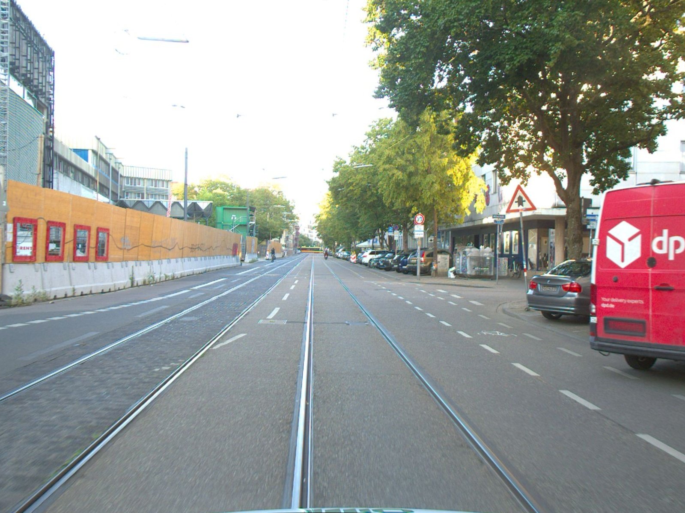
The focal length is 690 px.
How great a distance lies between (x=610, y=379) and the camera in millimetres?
8853

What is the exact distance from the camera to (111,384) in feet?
24.3

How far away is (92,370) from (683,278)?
732 cm

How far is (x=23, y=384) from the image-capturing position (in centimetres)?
722

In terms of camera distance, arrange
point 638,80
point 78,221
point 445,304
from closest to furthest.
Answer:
1. point 638,80
2. point 445,304
3. point 78,221

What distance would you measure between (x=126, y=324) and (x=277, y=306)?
524 cm

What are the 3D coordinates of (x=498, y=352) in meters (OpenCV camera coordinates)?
(2.43, 1.42, 10.85)

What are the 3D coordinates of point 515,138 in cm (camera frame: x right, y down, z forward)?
(589, -383, 2370)

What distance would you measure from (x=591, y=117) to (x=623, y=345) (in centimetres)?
1409

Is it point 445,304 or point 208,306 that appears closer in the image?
point 208,306

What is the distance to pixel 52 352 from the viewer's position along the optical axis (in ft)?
31.3

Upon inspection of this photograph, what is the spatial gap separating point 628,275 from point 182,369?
5907mm

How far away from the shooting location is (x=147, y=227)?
29.9m

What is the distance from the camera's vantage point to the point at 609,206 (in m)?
9.56

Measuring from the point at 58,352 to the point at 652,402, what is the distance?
7.58 metres

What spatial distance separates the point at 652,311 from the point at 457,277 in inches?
1066

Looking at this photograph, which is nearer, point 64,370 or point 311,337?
point 64,370

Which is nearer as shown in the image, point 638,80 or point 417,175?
point 638,80

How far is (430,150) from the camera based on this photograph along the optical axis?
40.6m

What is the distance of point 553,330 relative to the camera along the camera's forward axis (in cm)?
1433

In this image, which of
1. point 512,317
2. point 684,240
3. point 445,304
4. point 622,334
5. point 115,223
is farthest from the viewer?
point 115,223

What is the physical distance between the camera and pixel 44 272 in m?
19.1

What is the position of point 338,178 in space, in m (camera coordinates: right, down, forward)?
(-0.34, -6.05, 55.83)
